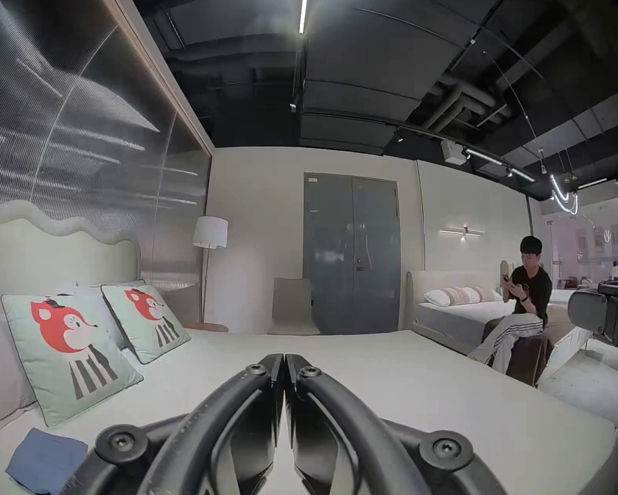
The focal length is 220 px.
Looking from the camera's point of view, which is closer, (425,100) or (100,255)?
(100,255)

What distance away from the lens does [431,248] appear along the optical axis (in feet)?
10.516

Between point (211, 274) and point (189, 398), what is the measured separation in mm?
2434

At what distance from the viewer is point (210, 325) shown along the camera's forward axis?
188.6 cm

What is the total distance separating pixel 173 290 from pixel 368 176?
9.983 feet

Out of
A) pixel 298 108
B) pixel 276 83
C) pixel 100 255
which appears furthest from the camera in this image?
pixel 276 83

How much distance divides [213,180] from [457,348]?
3.746m

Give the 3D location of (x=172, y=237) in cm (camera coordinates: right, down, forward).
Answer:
(-138.1, -12.1, 197.5)

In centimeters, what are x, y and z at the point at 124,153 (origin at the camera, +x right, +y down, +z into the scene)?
(-129.2, -71.4, 112.9)

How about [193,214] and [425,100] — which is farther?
[425,100]

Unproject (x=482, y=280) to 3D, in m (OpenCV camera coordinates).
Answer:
(2.933, 0.483, 2.987)

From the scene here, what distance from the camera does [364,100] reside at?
2.132 m

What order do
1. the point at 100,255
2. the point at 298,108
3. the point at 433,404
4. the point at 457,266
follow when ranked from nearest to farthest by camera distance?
1. the point at 433,404
2. the point at 100,255
3. the point at 298,108
4. the point at 457,266

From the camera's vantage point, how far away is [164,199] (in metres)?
1.794

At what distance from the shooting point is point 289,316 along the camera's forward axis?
80.99 inches

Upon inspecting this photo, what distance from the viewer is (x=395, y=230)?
3202 millimetres

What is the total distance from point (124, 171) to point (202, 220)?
1.005 metres

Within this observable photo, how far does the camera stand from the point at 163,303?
3.318 feet

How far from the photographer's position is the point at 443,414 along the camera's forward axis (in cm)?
44.7

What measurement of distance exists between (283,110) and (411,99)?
2065 mm

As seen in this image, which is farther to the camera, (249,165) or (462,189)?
(462,189)

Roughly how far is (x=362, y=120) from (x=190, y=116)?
208.3cm

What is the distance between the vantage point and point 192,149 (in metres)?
2.349
